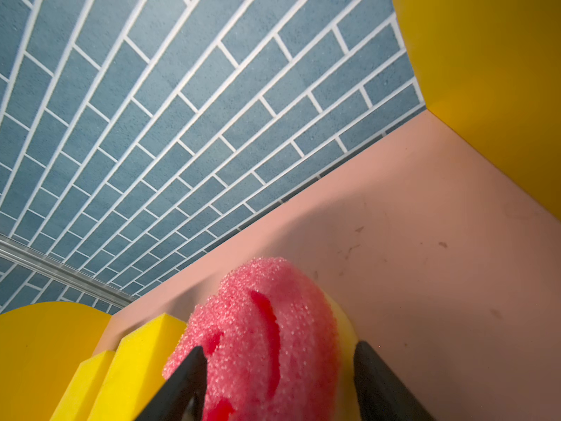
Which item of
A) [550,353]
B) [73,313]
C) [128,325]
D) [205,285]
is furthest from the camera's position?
[73,313]

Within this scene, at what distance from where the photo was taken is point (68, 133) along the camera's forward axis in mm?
407

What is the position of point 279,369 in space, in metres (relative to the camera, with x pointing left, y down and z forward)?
(0.001, 0.057, 0.088)

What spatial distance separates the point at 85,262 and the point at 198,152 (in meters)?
0.516

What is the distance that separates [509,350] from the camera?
3.18 inches

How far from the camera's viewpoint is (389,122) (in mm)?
388

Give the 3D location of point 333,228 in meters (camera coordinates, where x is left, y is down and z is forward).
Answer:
(-0.038, 0.013, 0.171)

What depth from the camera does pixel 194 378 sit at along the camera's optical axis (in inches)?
3.03

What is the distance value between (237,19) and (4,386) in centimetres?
50.0

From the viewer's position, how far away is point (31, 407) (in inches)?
10.57

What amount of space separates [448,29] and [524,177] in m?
0.065

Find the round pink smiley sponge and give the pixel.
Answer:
(262, 328)

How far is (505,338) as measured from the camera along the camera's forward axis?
0.083 m

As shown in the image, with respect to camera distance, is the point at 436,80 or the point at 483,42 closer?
the point at 483,42

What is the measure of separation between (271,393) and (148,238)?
586 mm

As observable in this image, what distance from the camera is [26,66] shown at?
1.130ft

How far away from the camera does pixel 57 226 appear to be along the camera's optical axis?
55.8cm

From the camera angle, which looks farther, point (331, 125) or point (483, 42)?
point (331, 125)
